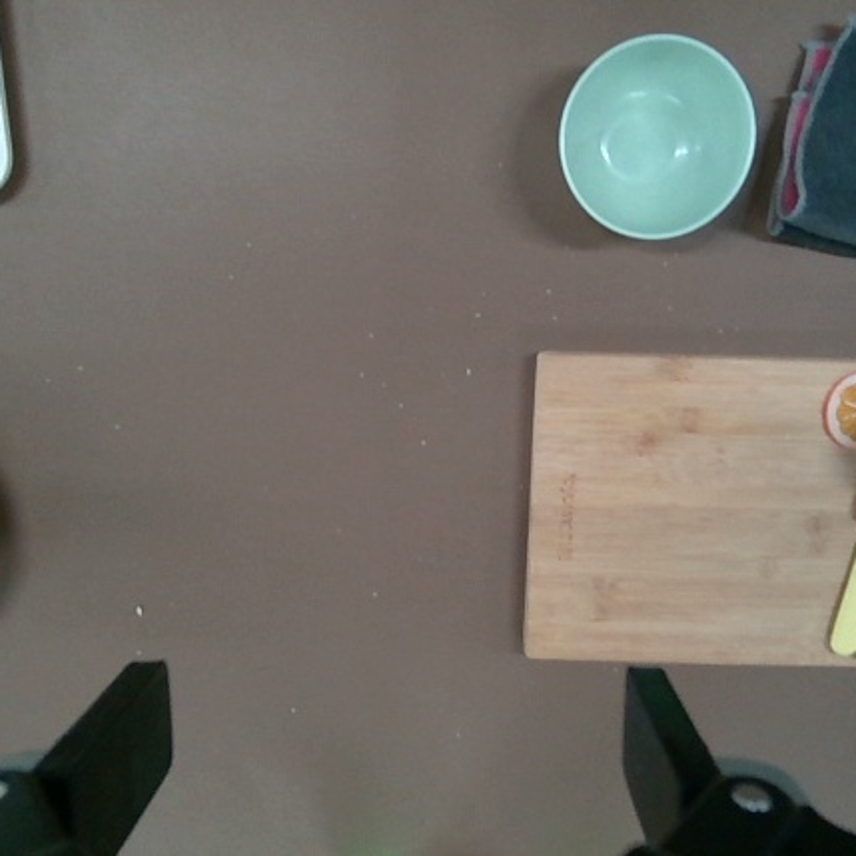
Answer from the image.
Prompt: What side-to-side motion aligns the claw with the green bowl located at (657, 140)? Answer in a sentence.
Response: To be in line with the green bowl, the fingertips should slide 147 millimetres to the right.

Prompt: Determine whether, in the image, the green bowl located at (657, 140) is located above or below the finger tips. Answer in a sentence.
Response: In the image, the green bowl located at (657, 140) is above the finger tips.

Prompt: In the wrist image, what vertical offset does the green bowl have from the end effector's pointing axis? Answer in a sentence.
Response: In the gripper's own frame, the green bowl's up/down displacement from the approach line is 193 millimetres up.

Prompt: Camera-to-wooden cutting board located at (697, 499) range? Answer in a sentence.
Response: From the lens, the wooden cutting board is about 563 millimetres away.

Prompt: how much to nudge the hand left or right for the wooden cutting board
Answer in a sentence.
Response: The TCP must translate sideways to align with the wooden cutting board, by 191 millimetres to the right.

